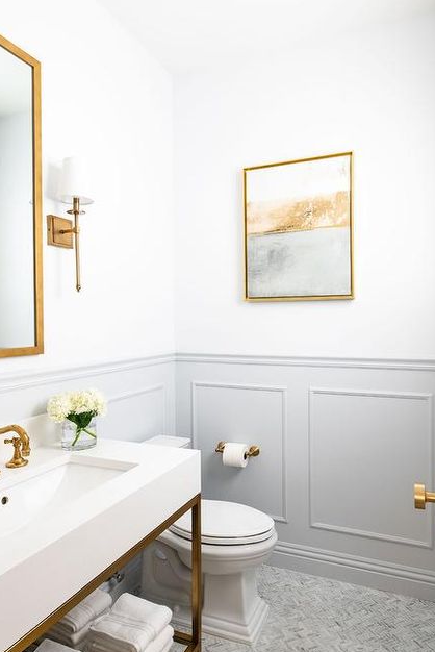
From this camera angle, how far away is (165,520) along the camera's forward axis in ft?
4.38

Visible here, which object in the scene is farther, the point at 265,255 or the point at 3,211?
the point at 265,255

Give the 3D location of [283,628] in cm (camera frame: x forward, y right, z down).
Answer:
(185, 27, 122)

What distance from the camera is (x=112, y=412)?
204 cm

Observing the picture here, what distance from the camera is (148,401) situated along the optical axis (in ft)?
7.53

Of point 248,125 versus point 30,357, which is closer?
point 30,357

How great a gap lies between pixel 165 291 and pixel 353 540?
1.55 meters

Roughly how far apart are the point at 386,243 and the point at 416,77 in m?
0.73

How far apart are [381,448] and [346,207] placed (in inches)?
44.6

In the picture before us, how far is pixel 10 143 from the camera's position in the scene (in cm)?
153

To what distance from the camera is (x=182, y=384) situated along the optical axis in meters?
2.53

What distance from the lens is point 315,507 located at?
2.25 meters

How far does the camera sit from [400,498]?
6.81 feet

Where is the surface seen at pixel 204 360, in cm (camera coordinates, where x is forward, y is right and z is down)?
(248, -7, 19)

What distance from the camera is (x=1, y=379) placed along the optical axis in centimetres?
149

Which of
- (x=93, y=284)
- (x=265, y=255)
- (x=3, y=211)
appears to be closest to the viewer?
(x=3, y=211)

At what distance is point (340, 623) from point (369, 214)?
177 centimetres

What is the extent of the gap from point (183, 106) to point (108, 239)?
39.3 inches

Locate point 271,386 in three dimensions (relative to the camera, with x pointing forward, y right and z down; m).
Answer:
(2.33, 0.27, 0.31)

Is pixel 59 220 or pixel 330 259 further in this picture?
pixel 330 259

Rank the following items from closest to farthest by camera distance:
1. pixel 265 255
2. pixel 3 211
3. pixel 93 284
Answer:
pixel 3 211
pixel 93 284
pixel 265 255

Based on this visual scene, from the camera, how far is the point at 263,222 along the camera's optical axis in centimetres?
232

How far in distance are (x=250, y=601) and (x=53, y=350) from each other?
1.28 m
